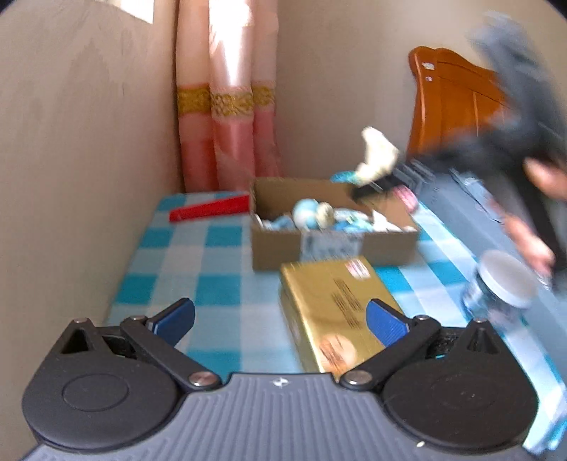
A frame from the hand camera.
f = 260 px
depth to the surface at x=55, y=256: 0.17 metres.
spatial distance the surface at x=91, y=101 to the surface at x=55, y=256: 0.17 metres.
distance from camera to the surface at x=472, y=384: 0.05 metres.
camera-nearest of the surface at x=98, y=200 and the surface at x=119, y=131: The surface at x=98, y=200.
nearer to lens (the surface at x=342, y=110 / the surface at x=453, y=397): The surface at x=453, y=397.
